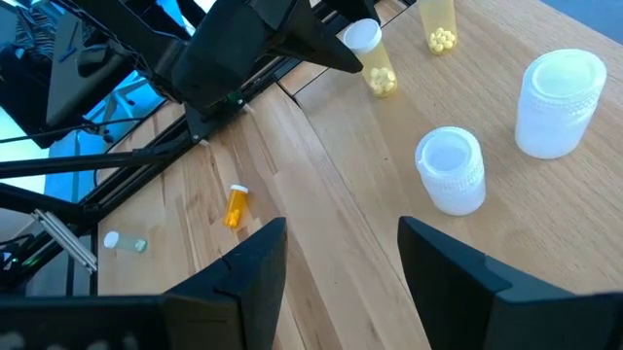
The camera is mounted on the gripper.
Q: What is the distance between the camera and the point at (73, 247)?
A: ~590 mm
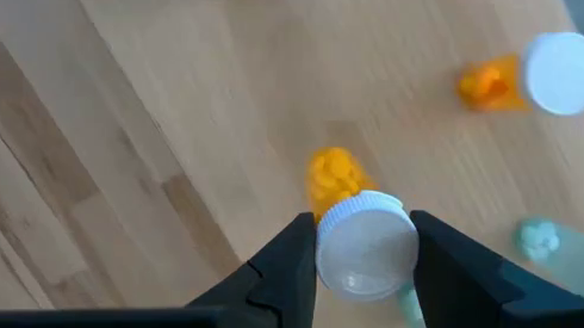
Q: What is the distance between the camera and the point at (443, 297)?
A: ~77 mm
